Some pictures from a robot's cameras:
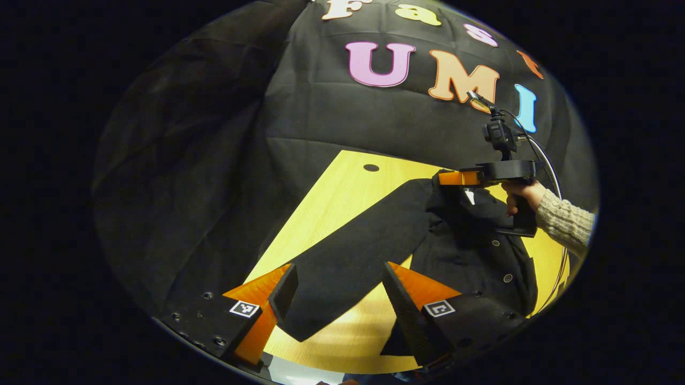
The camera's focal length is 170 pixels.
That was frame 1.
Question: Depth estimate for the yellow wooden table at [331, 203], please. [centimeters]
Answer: 37.3 cm

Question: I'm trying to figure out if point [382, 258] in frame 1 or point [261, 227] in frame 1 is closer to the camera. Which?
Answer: point [382, 258] in frame 1

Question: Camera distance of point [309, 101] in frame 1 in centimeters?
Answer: 67.5 cm

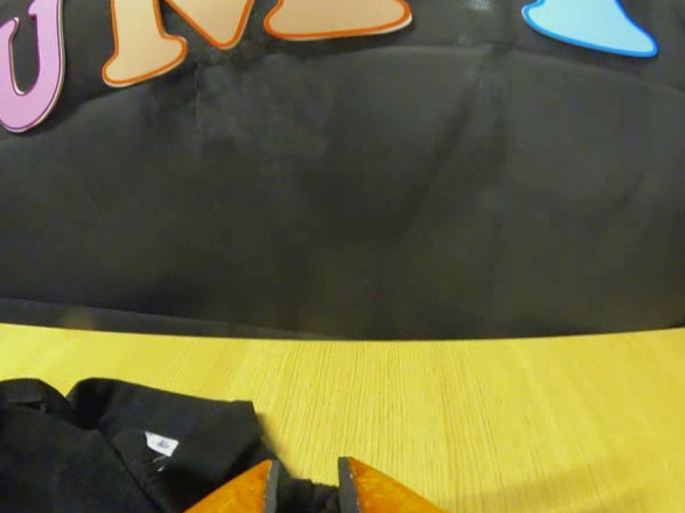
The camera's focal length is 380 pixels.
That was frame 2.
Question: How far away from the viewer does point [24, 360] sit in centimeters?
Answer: 32.6 cm

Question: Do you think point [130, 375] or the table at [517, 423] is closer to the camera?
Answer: the table at [517, 423]

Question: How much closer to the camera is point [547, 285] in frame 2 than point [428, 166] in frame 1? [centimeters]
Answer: 21.9 cm

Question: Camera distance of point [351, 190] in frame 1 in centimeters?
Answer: 42.4 cm

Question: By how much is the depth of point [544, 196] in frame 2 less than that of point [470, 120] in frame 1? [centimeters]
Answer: 16.5 cm

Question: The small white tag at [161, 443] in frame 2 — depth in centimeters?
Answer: 21.0 cm

